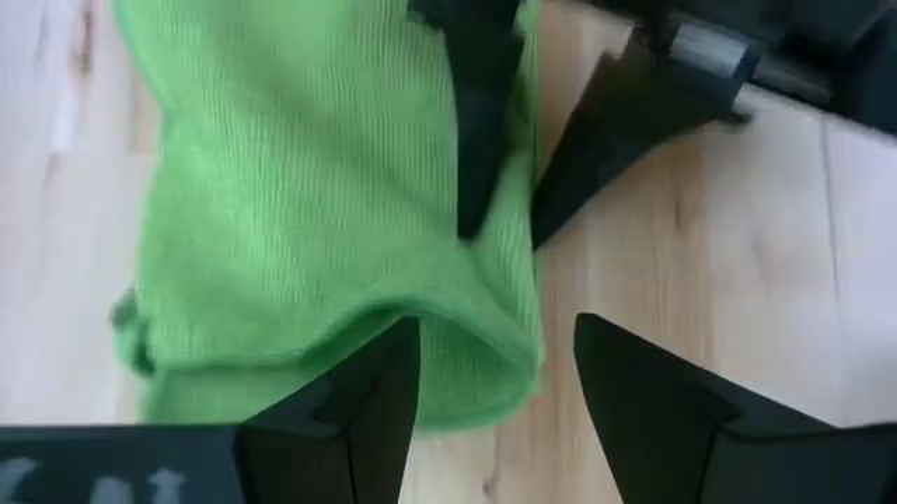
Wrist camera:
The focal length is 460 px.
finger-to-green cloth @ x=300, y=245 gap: 8.4 centimeters.
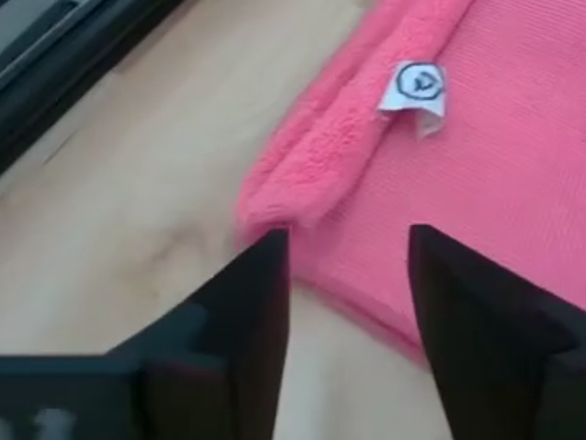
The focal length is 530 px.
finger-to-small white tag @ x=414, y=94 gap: 10.2 centimeters.
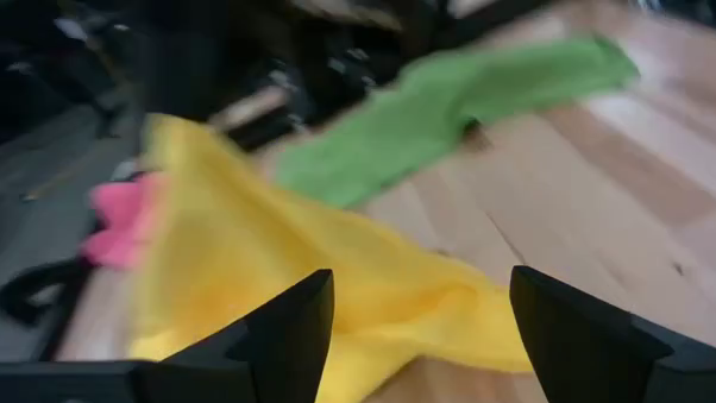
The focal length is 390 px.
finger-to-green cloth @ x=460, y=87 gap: 31.8 centimeters.
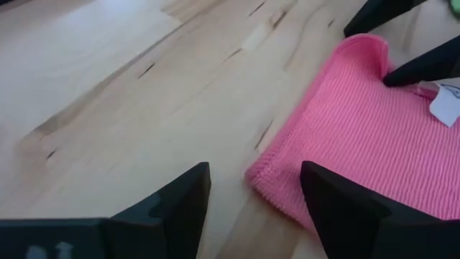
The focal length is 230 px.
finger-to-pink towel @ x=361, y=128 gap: 7.0 centimeters.
